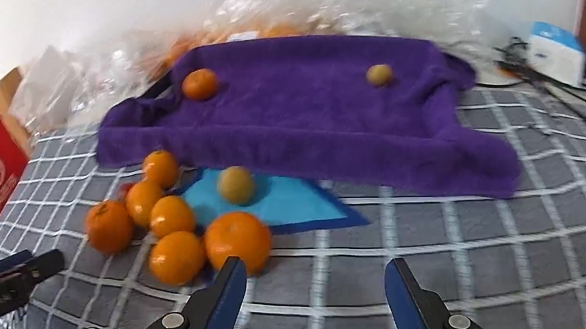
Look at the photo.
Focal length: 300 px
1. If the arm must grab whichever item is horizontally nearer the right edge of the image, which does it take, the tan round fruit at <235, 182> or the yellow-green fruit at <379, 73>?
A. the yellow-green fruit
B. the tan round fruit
A
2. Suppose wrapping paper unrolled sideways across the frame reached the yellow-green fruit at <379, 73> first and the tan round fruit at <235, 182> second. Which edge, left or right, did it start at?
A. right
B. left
A
